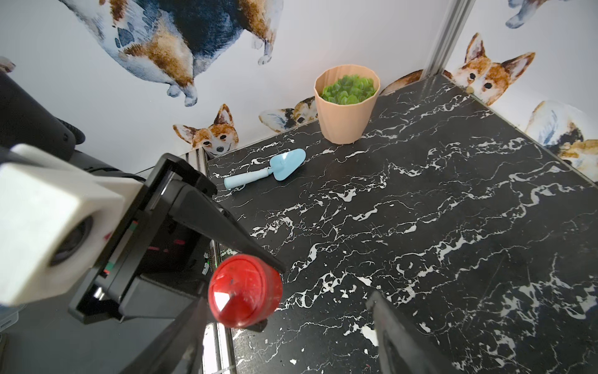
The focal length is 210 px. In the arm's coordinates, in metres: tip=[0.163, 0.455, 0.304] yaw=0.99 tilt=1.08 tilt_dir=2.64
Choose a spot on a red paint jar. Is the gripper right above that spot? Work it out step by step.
Red paint jar: at (246, 283)
Spot straight below the gripper: (315, 335)
Offset right in the picture ~ -0.022 m
Offset up in the picture ~ 0.010 m
Picture right, in the arm's axes = (cos(yaw), sin(yaw)) = (cos(0.99), sin(0.99)) = (0.549, 0.836)
Picture up, in the arm's axes = (-sin(yaw), cos(yaw)) = (-0.836, 0.549)
Move = offset right * picture right + offset up * picture up = -0.022 * (0.549, 0.836) + 0.010 * (-0.836, 0.549) = (-0.020, -0.013) m
Target = tip + move = (0.163, 0.455) + (-0.020, -0.013) = (0.143, 0.442) m
Distance to move = sqrt((-0.020)**2 + (-0.013)**2) = 0.024 m
Lined up (within 0.02 m)? 0.024 >= 0.02, so no
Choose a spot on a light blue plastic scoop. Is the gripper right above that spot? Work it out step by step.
Light blue plastic scoop: at (285, 162)
Spot straight below the gripper: (315, 335)
Offset right in the picture ~ -0.053 m
Offset up in the picture ~ 0.317 m
Picture right, in the arm's axes = (cos(yaw), sin(yaw)) = (cos(0.99), sin(0.99)) = (0.549, 0.836)
Picture up, in the arm's axes = (-sin(yaw), cos(yaw)) = (-0.836, 0.549)
Move = offset right * picture right + offset up * picture up = -0.053 * (0.549, 0.836) + 0.317 * (-0.836, 0.549) = (-0.294, 0.130) m
Target = tip + move = (0.163, 0.455) + (-0.294, 0.130) = (-0.131, 0.585) m
Distance to move = sqrt((-0.294)**2 + 0.130**2) = 0.321 m
Lined up (within 0.02 m)? 0.321 >= 0.02, so no
